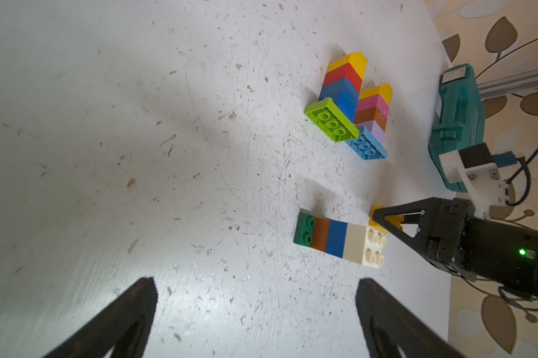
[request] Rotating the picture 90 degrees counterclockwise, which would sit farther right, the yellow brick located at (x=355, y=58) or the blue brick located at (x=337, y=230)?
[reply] the blue brick
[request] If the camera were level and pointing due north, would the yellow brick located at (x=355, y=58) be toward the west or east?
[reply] east
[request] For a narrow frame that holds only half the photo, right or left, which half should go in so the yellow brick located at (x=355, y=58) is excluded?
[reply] left
